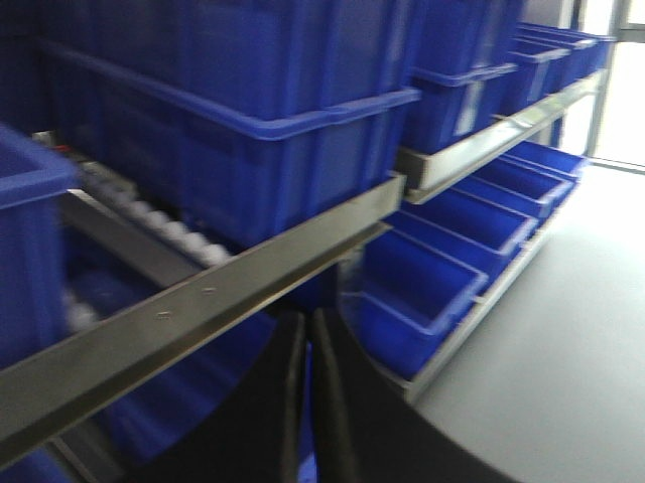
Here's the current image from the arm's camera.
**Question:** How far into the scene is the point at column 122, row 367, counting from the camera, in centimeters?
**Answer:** About 46.4 centimeters.

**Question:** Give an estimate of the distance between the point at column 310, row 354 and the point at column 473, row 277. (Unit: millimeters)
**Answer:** About 1363 millimeters.

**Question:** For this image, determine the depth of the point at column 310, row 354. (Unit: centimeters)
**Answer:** About 10.9 centimeters.

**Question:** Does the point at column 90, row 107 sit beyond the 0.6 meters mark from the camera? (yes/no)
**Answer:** Yes.

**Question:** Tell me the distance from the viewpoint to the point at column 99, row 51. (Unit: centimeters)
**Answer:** About 72.8 centimeters.

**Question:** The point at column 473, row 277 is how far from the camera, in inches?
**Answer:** About 54.7 inches.

